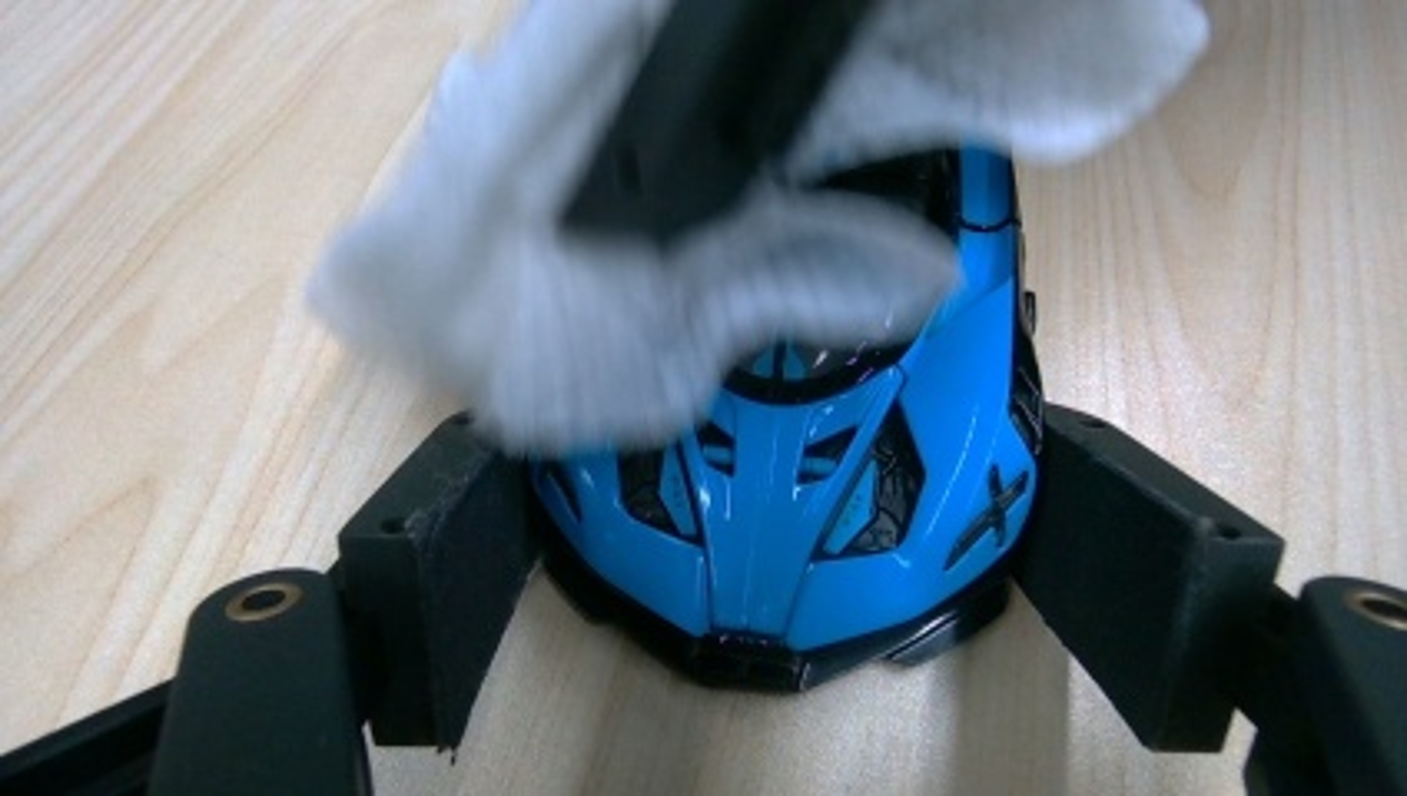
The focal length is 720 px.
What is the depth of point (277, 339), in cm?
12.9
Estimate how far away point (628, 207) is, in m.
0.072
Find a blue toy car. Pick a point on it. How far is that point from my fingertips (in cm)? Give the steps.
Where the fingertips would meet: at (768, 439), depth ~ 11.2 cm
Blue toy car: at (788, 545), depth ~ 7.6 cm
Ahead = object depth - fingertip depth = 7.6 - 11.2 = -3.6 cm
Right of the fingertips ~ -0.1 cm
Down from the fingertips ~ 0.9 cm
Straight-line distance = sqrt(ahead**2 + right**2 + down**2) = sqrt((-3.6)**2 + (-0.1)**2 + 0.9**2) = 3.7 cm
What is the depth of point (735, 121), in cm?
6.7
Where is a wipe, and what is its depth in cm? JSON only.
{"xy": [582, 333], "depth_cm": 6.7}
